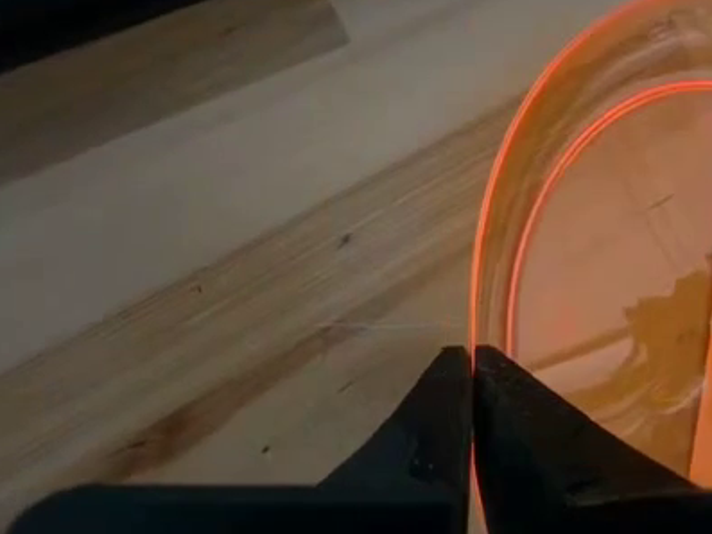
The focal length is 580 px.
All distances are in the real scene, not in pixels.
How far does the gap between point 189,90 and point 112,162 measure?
0.70 inches

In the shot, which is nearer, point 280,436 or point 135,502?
point 135,502

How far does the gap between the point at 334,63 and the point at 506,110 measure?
3.6 cm

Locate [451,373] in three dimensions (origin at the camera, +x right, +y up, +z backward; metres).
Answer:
(0.015, -0.017, -0.089)

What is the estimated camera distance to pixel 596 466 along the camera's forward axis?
6.0cm

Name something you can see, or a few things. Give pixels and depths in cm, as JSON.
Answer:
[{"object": "small orange plate", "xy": [705, 255], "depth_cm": 12.7}]

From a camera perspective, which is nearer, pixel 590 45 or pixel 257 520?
pixel 257 520

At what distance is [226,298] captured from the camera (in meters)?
0.104

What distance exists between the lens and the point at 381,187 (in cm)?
11.1

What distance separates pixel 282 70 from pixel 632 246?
8.2 cm

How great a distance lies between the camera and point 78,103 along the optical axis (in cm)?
10.0

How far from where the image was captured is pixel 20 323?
97 millimetres

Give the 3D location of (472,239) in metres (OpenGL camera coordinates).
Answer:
(0.023, 0.006, -0.115)

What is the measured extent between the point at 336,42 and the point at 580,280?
0.069m

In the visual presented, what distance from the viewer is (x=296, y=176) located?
107mm

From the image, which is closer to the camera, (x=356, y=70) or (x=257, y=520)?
(x=257, y=520)

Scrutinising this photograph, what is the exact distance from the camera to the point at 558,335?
118mm

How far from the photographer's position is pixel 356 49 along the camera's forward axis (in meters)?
0.111
